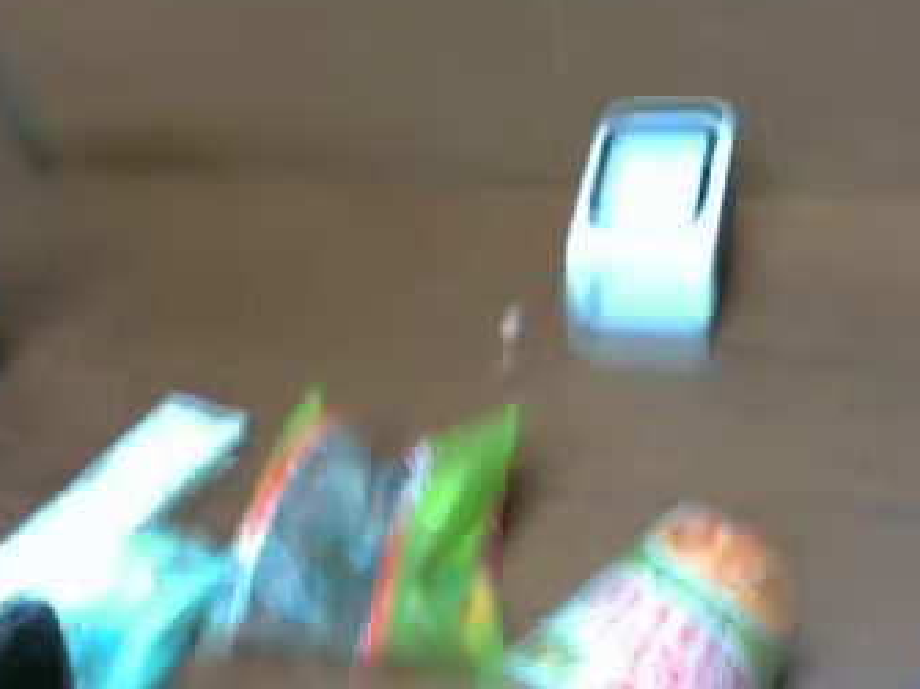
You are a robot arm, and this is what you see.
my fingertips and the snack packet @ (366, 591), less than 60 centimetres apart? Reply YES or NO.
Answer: YES
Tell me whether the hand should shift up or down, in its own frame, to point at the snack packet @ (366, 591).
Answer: down
